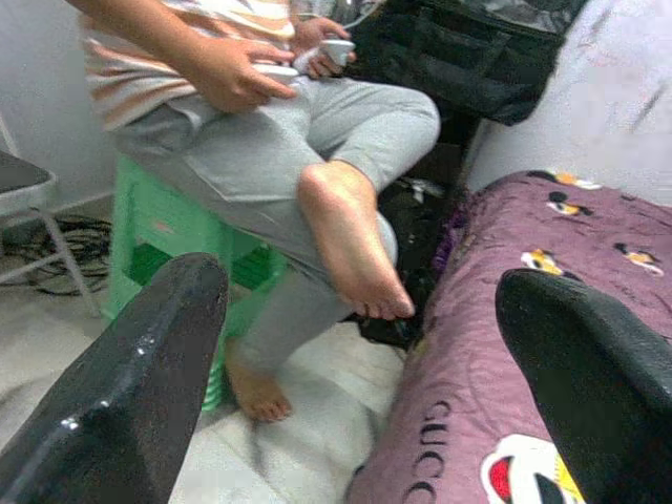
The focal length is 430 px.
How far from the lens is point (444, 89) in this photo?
1010mm

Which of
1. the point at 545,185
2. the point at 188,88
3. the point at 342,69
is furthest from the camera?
the point at 545,185

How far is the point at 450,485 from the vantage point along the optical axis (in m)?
0.429

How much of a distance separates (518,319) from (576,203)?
1.310m

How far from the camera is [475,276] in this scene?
83.1 centimetres

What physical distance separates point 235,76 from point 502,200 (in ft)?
2.812

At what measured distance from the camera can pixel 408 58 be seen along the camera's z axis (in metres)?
1.018

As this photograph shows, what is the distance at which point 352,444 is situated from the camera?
38.39 inches

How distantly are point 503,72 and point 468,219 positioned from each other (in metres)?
0.390

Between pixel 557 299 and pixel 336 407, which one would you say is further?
pixel 336 407

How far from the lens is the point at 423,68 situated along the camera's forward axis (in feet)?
3.317

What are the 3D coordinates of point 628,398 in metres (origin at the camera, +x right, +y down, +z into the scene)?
(0.042, 0.021, 0.061)

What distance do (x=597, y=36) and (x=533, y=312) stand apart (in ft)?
4.688

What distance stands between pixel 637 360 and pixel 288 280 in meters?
0.694

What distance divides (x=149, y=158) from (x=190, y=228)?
0.169 metres

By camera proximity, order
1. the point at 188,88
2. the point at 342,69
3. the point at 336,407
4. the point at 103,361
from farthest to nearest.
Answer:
the point at 336,407
the point at 342,69
the point at 188,88
the point at 103,361

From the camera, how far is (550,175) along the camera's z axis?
1317 mm

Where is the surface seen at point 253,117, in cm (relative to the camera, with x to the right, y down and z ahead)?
(-12.9, -21.0, 65.7)

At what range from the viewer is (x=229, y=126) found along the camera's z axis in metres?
0.644

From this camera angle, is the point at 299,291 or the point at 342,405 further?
the point at 342,405

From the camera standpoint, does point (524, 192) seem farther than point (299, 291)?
Yes

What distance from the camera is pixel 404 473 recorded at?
0.471m

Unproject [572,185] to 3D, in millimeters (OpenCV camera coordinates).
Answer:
(717, -206, 1287)
